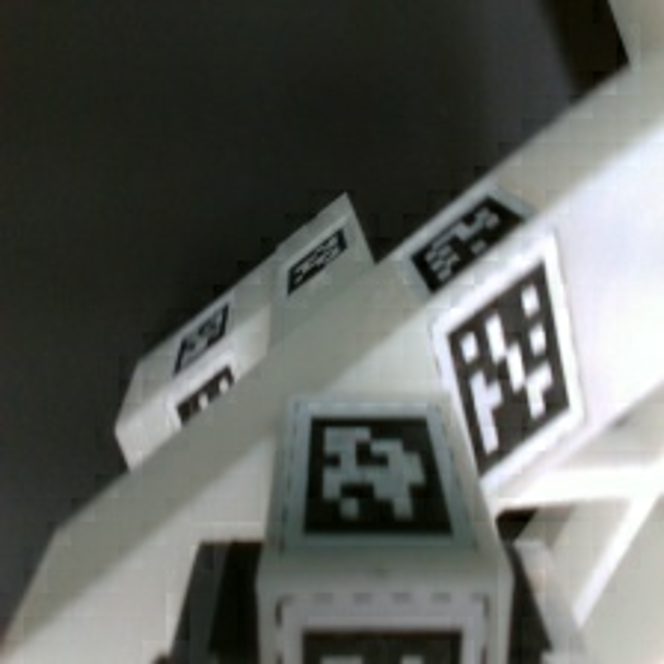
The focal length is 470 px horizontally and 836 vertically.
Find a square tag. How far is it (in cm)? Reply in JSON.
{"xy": [505, 357], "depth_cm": 10.1}
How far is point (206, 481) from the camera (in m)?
0.101
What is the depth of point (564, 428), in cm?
10.5
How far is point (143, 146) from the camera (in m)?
0.177
